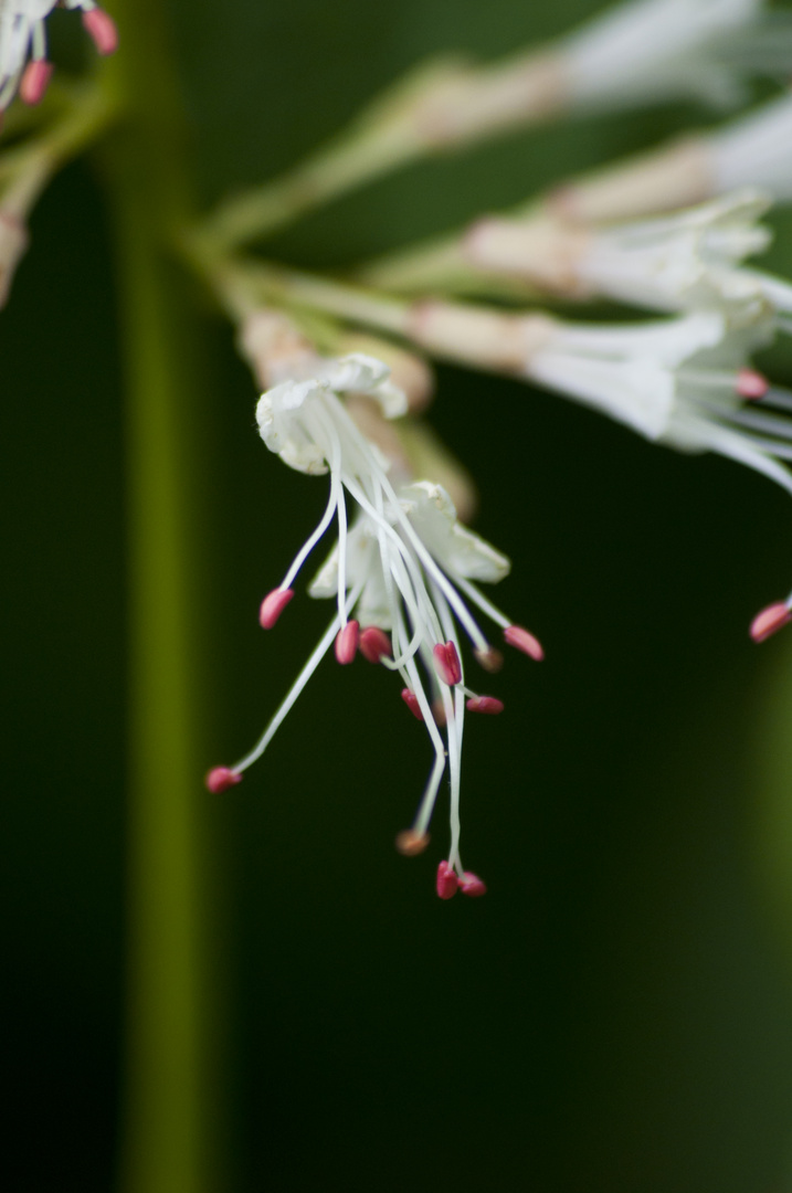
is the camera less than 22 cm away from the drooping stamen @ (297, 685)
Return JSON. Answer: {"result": true}
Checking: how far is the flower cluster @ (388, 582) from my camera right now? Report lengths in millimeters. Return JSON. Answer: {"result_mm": 91}
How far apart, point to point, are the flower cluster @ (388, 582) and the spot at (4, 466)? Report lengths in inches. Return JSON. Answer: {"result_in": 2}
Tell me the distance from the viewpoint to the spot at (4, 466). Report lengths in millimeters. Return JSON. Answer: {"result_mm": 135}
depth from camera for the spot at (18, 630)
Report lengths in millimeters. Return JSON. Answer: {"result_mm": 135}
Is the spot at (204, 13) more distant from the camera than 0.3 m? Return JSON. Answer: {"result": false}
